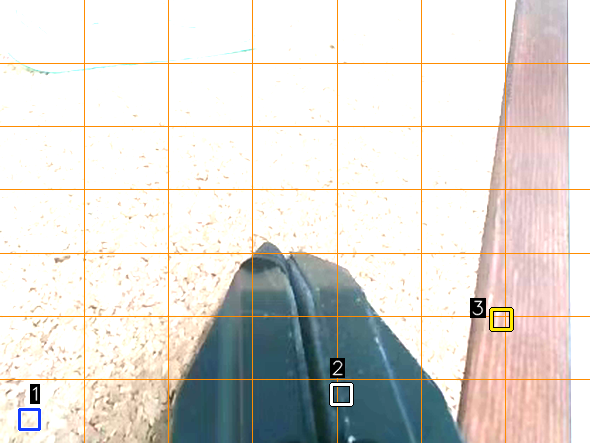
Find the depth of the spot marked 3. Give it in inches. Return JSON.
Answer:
{"estimate_in": 4}
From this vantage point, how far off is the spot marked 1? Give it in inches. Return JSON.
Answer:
{"estimate_in": 3}
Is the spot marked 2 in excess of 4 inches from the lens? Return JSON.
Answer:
{"estimate": false}
